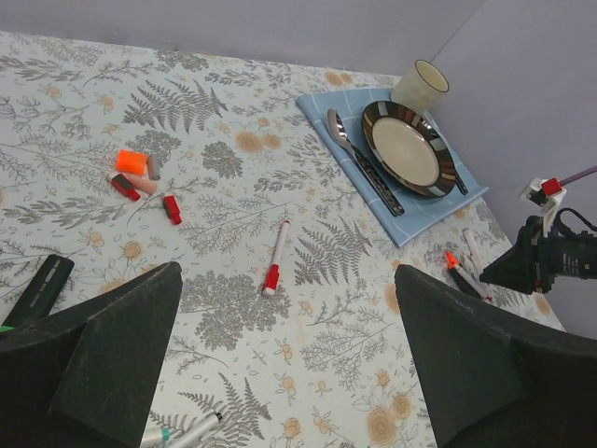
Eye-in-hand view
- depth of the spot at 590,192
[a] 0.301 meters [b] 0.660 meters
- [b]
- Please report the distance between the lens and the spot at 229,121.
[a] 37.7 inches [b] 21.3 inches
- [b]
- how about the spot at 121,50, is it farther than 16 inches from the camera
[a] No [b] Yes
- [b]
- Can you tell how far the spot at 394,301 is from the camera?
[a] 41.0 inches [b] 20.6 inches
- [b]
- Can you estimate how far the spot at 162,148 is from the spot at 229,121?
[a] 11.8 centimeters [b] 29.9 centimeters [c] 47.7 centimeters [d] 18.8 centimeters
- [a]
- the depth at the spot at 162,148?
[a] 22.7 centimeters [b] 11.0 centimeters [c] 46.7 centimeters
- [c]
